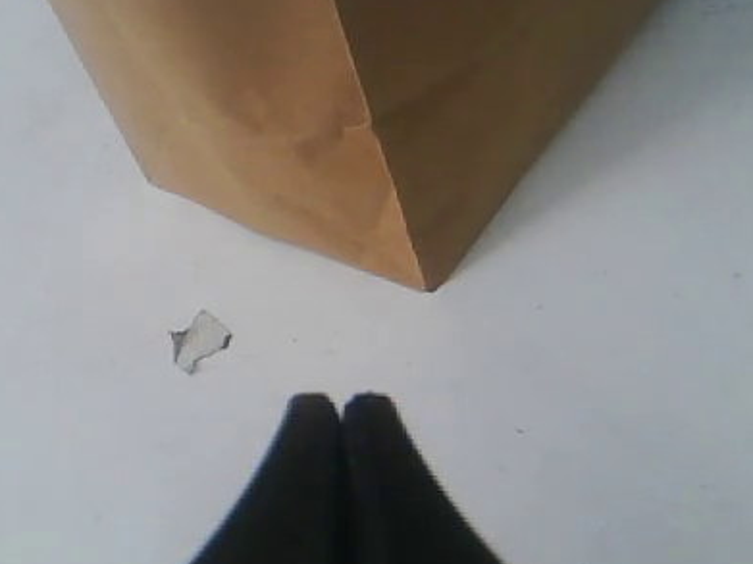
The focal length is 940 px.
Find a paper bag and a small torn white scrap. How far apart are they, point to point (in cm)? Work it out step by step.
Paper bag: at (339, 4), depth ≈ 22.9 cm
Small torn white scrap: at (207, 335), depth ≈ 32.2 cm
Gap across the image ≈ 10.2 cm
Depth gap = 32.2 - 22.9 = 9.3 cm
Total distance = sqrt(gap across the image^2 + depth gap^2) = sqrt(10.2^2 + 9.3^2) = 13.8 cm
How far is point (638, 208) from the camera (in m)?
0.315
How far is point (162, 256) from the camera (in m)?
0.356
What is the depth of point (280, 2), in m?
0.239
